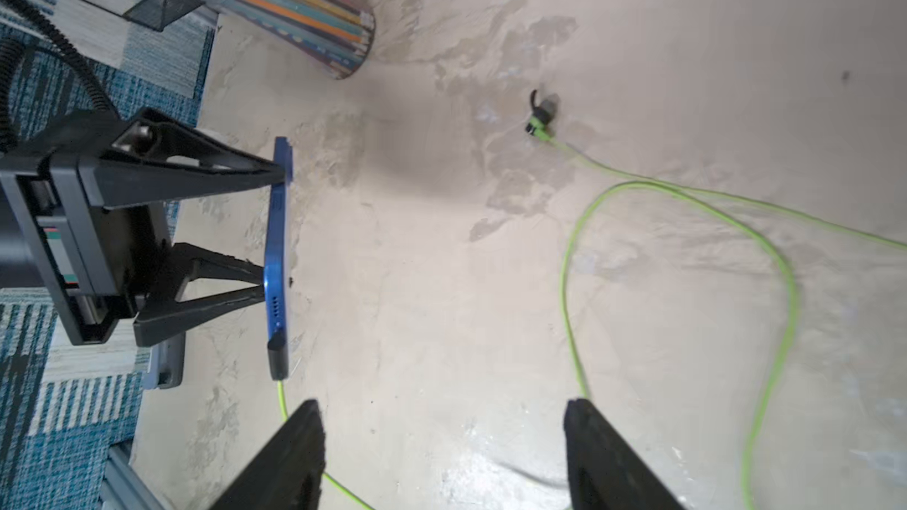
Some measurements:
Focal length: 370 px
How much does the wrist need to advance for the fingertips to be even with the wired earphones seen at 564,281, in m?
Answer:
0.15 m
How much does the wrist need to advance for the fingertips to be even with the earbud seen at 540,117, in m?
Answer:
0.21 m
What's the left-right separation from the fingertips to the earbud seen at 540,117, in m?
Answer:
right 0.07 m
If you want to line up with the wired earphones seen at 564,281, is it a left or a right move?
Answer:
right
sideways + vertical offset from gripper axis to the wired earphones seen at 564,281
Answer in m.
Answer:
right 0.08 m and down 0.06 m
